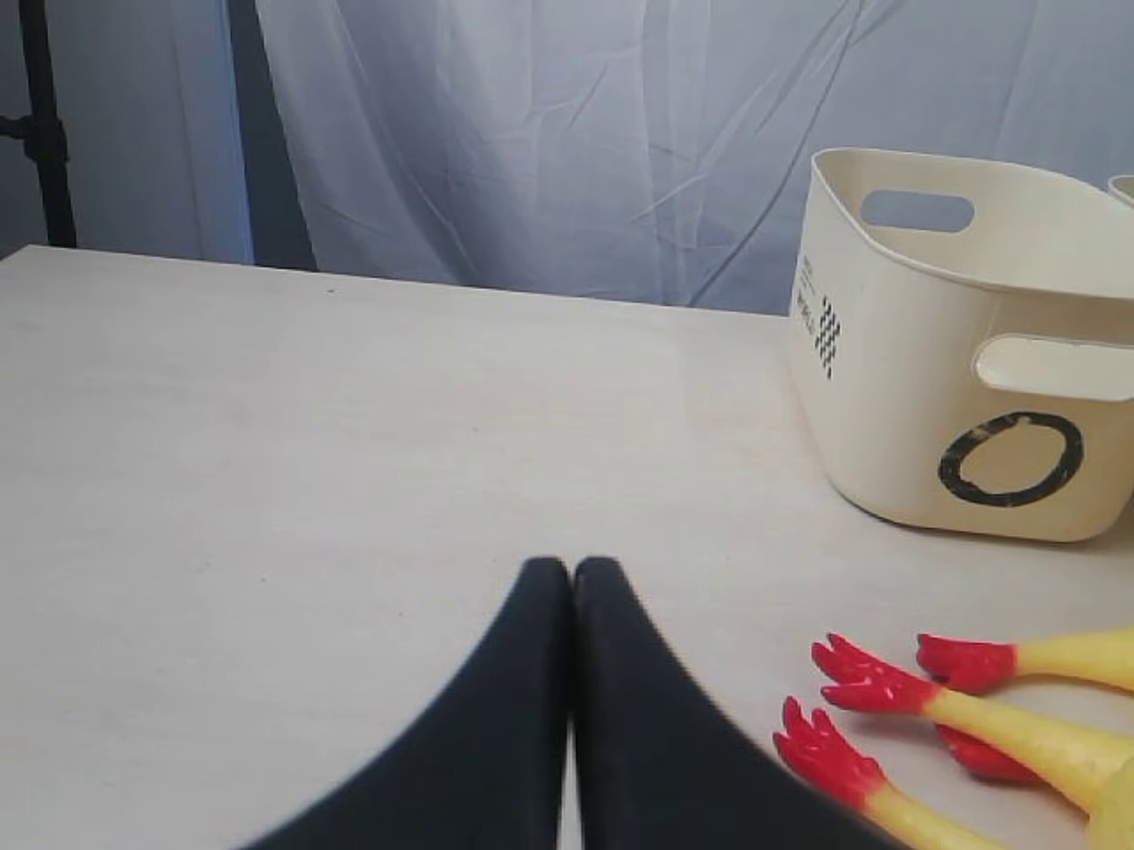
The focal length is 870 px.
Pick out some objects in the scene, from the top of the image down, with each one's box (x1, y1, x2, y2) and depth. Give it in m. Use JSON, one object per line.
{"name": "cream plastic basket", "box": [790, 149, 1134, 542], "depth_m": 0.405}
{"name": "yellow and red toy hand", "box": [774, 698, 1005, 850], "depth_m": 0.321}

